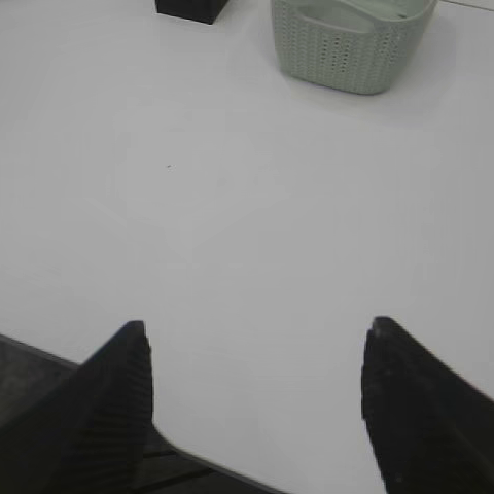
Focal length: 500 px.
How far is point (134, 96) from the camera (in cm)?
51.2
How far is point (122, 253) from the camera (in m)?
0.397
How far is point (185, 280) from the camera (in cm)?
38.4
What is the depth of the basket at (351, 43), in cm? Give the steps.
Real span ≈ 13.6 cm
Edges: (275, 47), (416, 47)
Span in the image = 416 - 275 = 141 px
Distance from the camera = focal length · real span / span in the image = 500 · 13.6 / 141 = 48.2 cm
